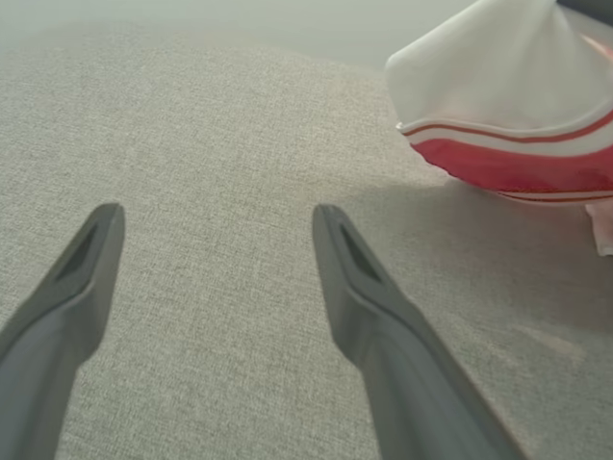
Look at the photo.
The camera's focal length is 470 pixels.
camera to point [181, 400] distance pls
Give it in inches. 7.2
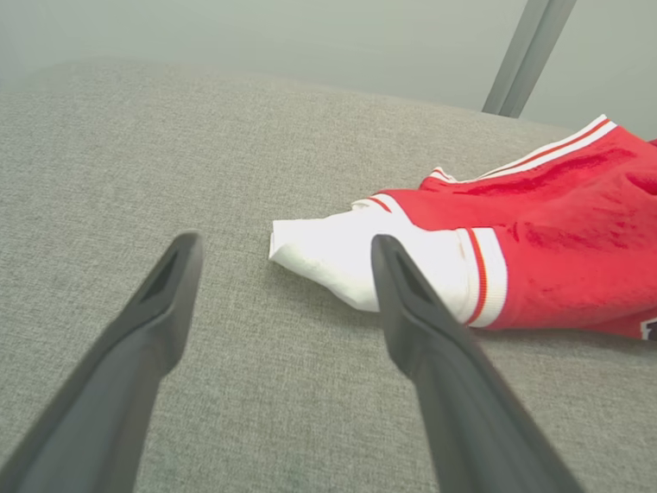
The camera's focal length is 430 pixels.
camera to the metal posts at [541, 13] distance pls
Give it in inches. 26.3
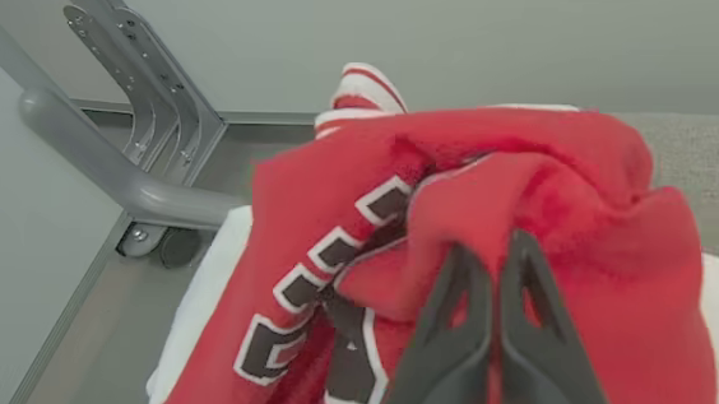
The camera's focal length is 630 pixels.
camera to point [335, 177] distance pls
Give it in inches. 6.8
